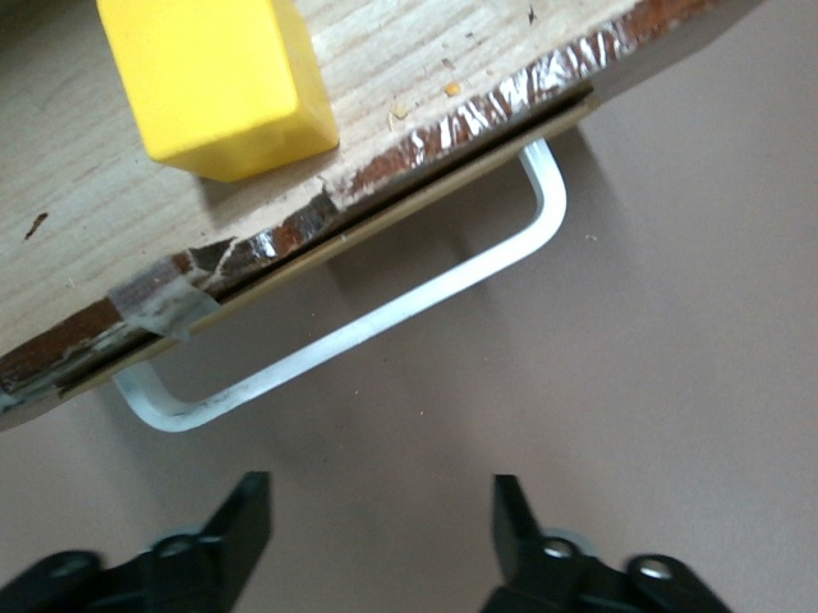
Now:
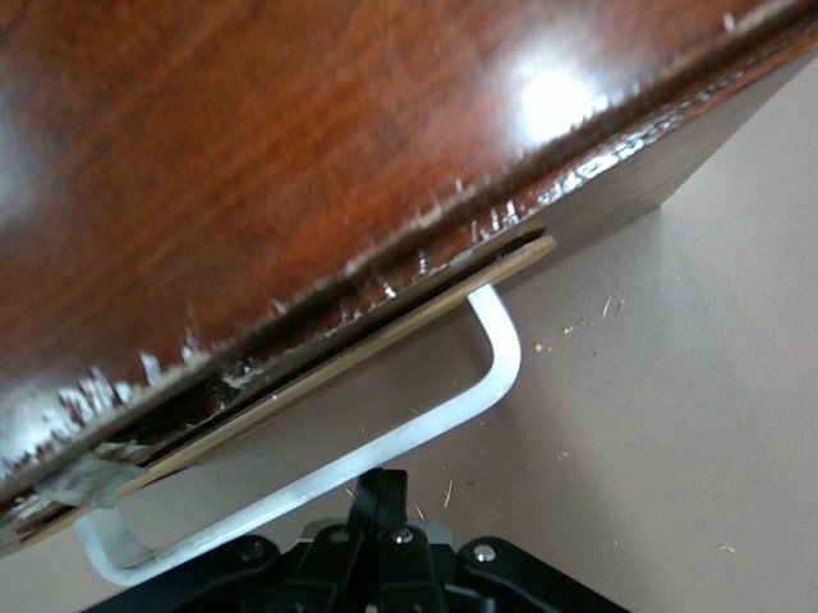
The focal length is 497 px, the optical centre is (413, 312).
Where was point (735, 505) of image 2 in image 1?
[598, 198]
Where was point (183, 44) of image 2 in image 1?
out of view
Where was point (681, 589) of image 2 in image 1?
[552, 279]
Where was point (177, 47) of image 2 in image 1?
out of view
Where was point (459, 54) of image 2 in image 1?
out of view
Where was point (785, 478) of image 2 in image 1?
[637, 170]
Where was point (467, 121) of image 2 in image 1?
out of view
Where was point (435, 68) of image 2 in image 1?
out of view
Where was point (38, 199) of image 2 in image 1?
out of view
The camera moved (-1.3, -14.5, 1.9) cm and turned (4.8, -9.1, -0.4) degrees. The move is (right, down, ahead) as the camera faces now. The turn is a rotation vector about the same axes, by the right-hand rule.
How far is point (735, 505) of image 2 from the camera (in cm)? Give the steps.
In image 1: (598, 198)
Lens distortion: small
Corrected for the turn = (598, 198) rotated by (-4.8, 9.1, 0.4) degrees = (691, 236)
Parallax in y = 236 - 505 = -269 px
Pixels from centre = 236 - 312 = -76 px
Depth = (focal length × move down - pixels from centre × move ahead) / parallax = (497 × (-14.5) - (-76) × 1.9) / (-269) = (-7206.5 - (-144.4)) / (-269) = -7062.1 / (-269) = 26.3 cm
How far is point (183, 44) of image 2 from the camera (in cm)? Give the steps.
In image 1: out of view, so can't triangulate
Depth ≈ 9.8 cm
